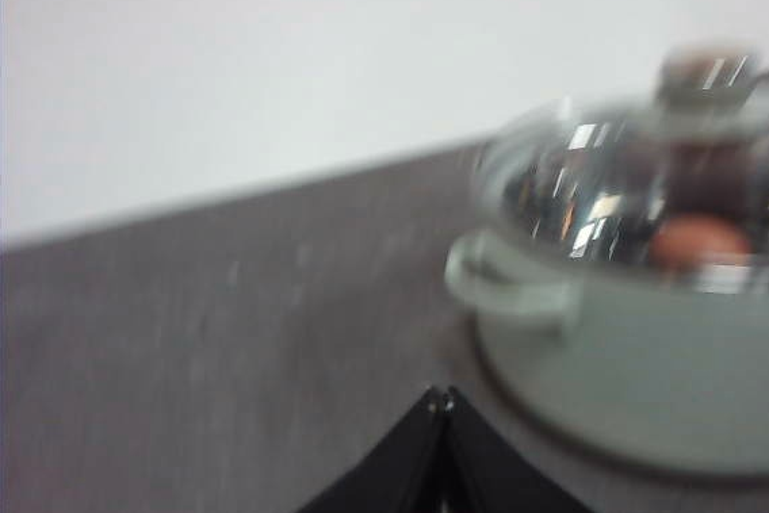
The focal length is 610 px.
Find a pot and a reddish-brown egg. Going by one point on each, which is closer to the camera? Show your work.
Pot: pixel (676, 351), depth ~ 25.7 cm
Reddish-brown egg: pixel (699, 241), depth ~ 38.5 cm
Comparison: 25.7 < 38.5
Closer to the camera: pot
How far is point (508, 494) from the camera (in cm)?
8.6
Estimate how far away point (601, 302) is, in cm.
26.2
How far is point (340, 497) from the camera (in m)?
0.086
